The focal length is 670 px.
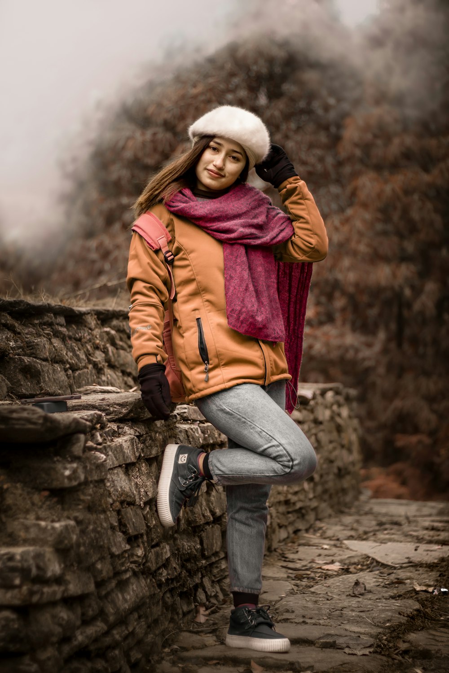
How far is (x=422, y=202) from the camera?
8398 millimetres

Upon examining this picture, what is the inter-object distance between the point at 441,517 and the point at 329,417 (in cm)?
125

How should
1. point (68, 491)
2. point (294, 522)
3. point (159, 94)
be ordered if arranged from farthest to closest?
point (159, 94)
point (294, 522)
point (68, 491)

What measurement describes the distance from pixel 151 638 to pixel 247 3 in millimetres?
8032

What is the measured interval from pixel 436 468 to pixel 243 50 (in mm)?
5930

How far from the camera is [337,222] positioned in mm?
8602

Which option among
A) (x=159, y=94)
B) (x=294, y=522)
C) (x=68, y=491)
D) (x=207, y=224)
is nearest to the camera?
(x=68, y=491)

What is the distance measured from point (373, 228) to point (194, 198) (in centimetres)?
643

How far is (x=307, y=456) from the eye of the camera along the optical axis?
2.33 meters

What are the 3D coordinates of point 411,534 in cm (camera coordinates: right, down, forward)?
(133, 141, 478)

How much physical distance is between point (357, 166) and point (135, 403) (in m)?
6.90

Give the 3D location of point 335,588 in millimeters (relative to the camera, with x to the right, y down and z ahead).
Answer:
(549, 1253, 3334)

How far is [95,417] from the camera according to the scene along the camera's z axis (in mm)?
2293

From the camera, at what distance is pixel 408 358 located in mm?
9188

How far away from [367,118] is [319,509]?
5384 millimetres

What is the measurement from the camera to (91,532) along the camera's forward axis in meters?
2.05

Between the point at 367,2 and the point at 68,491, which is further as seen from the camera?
the point at 367,2

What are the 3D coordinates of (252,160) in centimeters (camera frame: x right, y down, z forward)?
(11, -70, 265)

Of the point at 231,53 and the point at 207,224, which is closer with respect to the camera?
the point at 207,224

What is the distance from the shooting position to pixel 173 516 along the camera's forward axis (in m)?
2.48

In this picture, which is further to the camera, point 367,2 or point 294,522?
point 367,2

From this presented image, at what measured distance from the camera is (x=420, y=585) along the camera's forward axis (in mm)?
3363

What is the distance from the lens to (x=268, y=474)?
2324 mm
